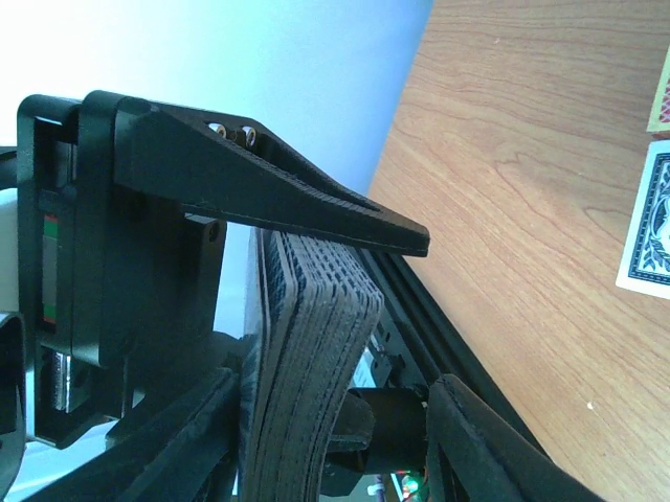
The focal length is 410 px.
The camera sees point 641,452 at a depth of 17.9 cm.
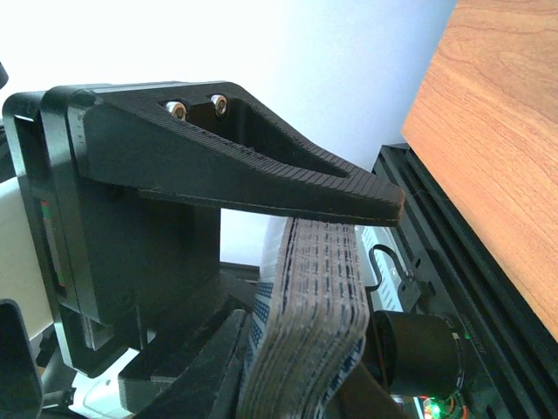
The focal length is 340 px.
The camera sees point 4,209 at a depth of 9.1 cm.
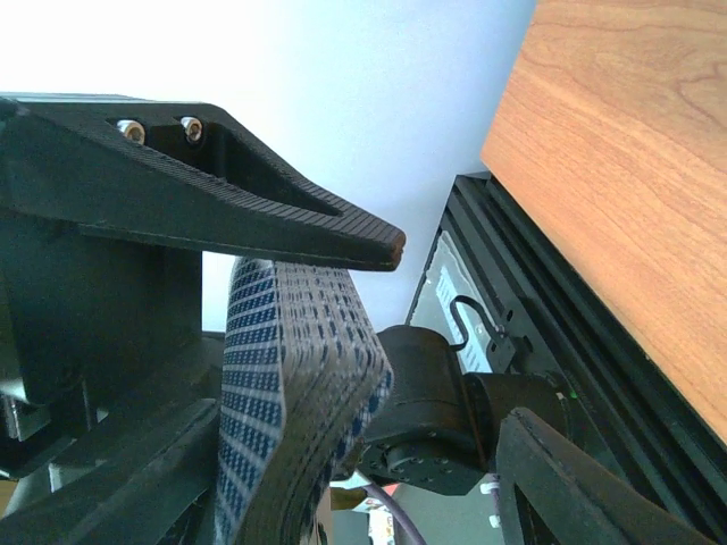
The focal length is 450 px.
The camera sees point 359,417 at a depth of 6.1 cm.
